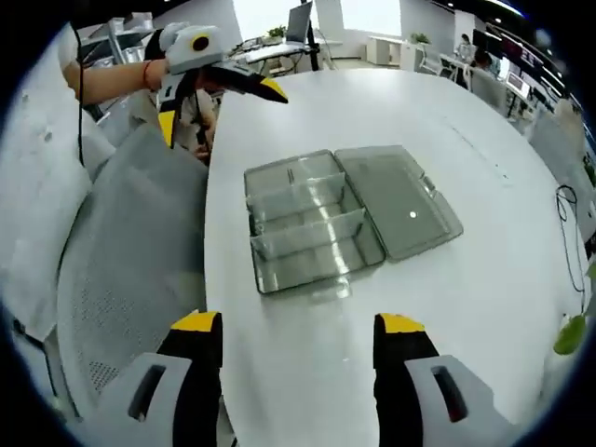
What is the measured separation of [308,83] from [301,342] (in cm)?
68.5

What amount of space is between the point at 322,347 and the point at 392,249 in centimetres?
11.8

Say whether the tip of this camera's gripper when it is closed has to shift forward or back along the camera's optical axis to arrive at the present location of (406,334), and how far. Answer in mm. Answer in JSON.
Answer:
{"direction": "back", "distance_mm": 25}

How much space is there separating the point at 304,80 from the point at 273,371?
0.760 m

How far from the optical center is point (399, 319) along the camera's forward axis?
0.119 metres

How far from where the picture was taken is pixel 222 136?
391 millimetres

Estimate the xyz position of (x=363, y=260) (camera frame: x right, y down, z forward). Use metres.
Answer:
(0.070, 0.035, 0.204)

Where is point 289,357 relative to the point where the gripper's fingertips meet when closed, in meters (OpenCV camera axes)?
(-0.013, 0.064, 0.037)

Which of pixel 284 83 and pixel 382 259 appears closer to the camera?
pixel 382 259

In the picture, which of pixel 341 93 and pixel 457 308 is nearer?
pixel 457 308

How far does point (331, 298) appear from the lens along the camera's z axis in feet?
0.622

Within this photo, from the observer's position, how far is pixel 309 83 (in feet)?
1.705

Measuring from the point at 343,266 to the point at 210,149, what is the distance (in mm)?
719

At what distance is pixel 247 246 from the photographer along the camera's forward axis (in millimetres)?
233

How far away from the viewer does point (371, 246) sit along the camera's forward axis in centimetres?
18.7

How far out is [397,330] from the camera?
108 millimetres

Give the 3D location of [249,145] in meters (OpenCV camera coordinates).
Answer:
(-0.096, -0.158, 0.348)

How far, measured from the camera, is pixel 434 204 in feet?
0.667

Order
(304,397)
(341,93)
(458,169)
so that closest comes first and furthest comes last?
(304,397)
(458,169)
(341,93)

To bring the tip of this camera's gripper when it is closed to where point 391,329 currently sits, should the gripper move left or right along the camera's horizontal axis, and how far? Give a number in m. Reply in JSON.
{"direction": "right", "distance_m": 0.059}

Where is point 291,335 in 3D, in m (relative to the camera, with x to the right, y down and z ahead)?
(-0.008, 0.106, 0.174)

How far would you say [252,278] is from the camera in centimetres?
21.0

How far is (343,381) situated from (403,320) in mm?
90

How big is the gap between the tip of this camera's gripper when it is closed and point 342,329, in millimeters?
70

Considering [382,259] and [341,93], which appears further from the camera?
[341,93]

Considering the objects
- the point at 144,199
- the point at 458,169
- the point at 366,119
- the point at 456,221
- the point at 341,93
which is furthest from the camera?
the point at 341,93

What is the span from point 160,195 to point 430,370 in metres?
0.340
